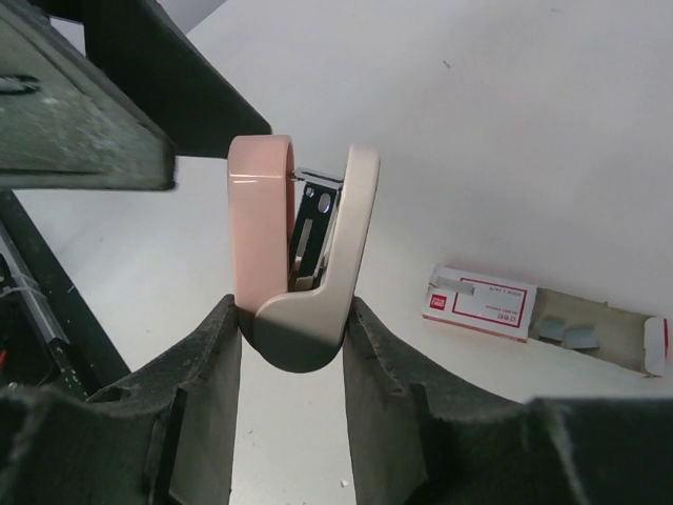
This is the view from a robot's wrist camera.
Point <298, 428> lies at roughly 31 cm from the camera.
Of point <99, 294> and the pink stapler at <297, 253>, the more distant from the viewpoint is point <99, 294>.
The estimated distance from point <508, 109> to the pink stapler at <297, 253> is 35 cm.
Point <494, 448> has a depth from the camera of 4 cm.
